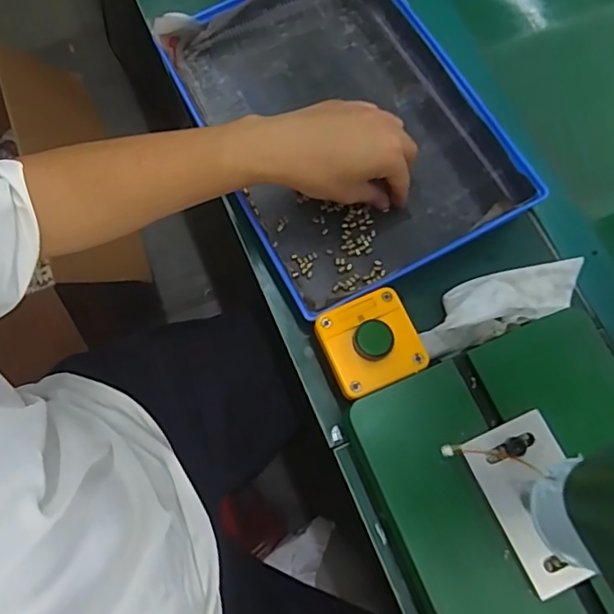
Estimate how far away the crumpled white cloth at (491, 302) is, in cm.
45.3
